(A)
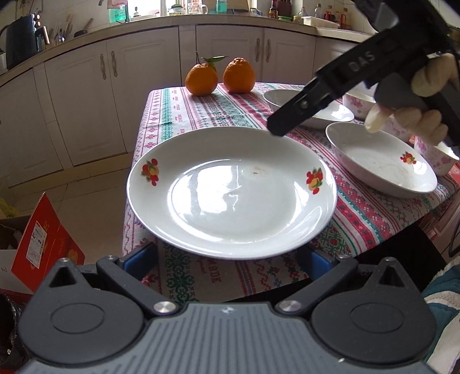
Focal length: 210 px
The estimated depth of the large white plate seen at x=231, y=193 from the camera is 0.201 m.
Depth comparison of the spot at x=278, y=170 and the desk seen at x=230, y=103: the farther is the desk seen at x=230, y=103.
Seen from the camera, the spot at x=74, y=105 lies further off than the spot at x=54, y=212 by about 0.305 m.
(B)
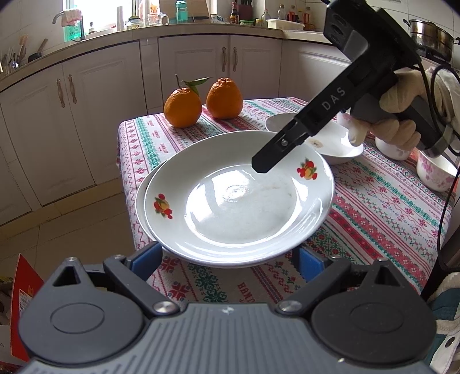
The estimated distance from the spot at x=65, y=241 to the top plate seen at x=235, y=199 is 1.072 m.
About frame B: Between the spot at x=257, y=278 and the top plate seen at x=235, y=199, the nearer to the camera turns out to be the spot at x=257, y=278.
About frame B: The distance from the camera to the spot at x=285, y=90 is 1.220 m.
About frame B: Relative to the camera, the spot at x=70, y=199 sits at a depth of 0.952 m.
